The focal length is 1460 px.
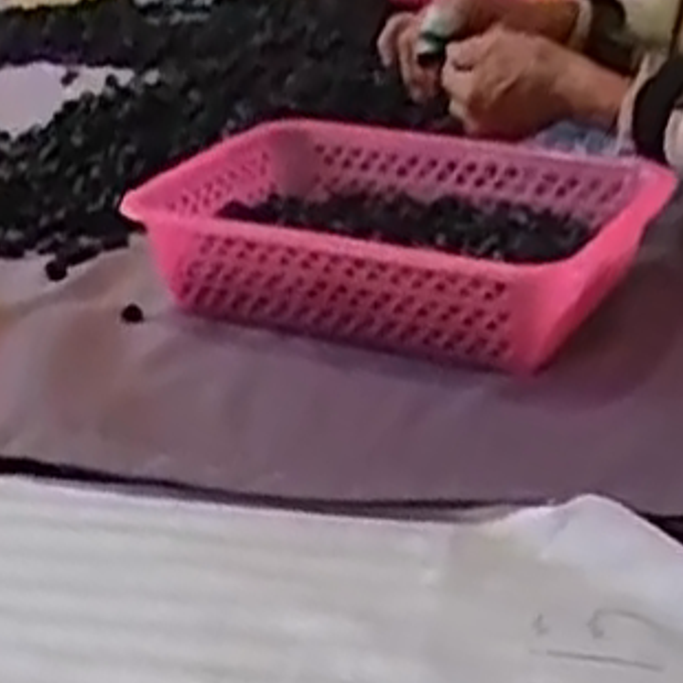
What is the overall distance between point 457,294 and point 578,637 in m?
0.217

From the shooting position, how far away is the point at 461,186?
2.756 ft

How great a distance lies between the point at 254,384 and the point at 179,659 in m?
0.207

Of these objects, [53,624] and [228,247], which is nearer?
[53,624]

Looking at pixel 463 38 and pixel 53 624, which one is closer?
pixel 53 624

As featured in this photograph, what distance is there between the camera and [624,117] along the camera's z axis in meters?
0.785

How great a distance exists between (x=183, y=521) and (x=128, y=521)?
1.02 inches

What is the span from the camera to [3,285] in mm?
878

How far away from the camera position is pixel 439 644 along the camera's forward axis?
57.7 cm

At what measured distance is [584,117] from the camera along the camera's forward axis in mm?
809

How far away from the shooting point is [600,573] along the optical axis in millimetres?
588

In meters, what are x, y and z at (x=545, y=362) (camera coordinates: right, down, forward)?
(0.102, 0.011, 0.733)

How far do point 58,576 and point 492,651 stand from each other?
198mm

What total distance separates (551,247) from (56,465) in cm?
27.3

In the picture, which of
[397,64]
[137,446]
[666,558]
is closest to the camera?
[666,558]

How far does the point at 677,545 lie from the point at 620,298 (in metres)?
0.183

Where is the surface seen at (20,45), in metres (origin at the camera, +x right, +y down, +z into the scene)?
(-0.279, -0.257, 1.294)

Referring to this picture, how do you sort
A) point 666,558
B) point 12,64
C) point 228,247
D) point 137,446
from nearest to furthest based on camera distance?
point 666,558, point 137,446, point 228,247, point 12,64

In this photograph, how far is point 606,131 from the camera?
806 millimetres

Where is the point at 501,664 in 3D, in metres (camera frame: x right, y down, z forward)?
(0.062, 0.126, 0.562)

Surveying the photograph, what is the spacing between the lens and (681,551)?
1.931 ft

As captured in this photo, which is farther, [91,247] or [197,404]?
[91,247]

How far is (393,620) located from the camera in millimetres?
591
